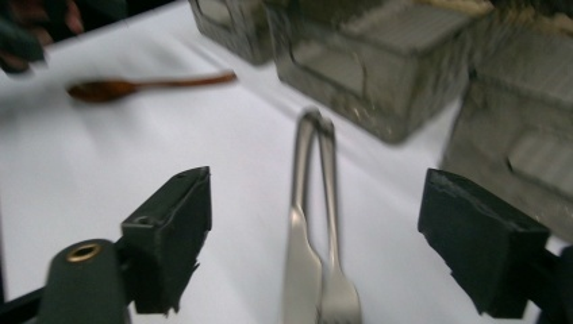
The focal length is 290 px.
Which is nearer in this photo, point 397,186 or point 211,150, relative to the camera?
point 397,186

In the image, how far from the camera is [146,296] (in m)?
0.066

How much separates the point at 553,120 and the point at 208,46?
35.9 cm

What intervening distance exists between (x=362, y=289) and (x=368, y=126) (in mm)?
124

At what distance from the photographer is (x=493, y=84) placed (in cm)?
14.2

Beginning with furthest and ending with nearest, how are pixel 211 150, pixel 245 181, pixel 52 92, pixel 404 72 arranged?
pixel 52 92 > pixel 211 150 > pixel 245 181 > pixel 404 72

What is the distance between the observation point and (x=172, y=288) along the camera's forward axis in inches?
2.69

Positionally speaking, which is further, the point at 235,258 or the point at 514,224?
the point at 235,258

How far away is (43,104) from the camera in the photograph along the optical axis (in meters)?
0.339

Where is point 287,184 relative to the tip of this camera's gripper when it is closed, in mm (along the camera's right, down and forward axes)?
(-8, 10, 101)

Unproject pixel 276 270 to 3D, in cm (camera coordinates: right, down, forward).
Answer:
(-0.6, 6.3, 17.1)

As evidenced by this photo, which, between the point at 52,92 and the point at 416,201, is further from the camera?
the point at 52,92

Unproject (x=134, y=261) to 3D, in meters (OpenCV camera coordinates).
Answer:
(-0.033, 0.022, 0.064)

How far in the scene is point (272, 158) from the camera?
232mm

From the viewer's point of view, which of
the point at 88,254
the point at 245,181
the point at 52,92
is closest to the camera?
the point at 88,254

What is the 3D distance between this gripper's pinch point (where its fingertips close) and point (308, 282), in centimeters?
7.5

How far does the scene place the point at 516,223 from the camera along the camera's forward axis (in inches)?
2.51

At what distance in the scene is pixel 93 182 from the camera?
242mm

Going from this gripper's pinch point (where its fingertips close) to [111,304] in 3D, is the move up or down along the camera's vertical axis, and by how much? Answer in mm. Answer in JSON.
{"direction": "down", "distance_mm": 17}

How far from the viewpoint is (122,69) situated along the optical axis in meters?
0.372

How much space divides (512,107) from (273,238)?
146 millimetres

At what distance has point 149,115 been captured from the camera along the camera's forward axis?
0.297m

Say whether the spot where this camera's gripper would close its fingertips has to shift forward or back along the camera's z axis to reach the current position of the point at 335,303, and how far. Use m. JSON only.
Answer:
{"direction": "forward", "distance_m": 0.040}

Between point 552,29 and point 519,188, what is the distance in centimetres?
23.7

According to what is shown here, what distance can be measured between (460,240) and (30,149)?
14.31 inches

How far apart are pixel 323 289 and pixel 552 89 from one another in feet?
0.816

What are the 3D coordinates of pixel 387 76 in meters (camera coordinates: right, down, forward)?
(0.065, -0.055, 0.188)
